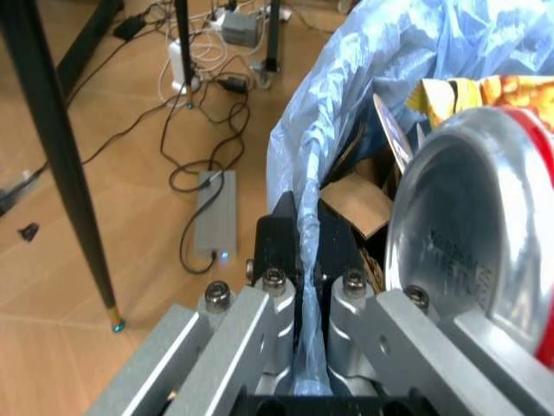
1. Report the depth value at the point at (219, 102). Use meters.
The camera is 1.287 m from the point at (219, 102).
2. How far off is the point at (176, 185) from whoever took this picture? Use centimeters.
Maybe 103.9 cm.
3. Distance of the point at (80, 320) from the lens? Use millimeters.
Close to 796 mm.
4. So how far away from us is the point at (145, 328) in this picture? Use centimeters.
Maybe 80.0 cm.
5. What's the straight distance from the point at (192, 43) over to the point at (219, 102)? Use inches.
Just about 15.3 in.
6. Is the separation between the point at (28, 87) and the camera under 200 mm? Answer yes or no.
No.
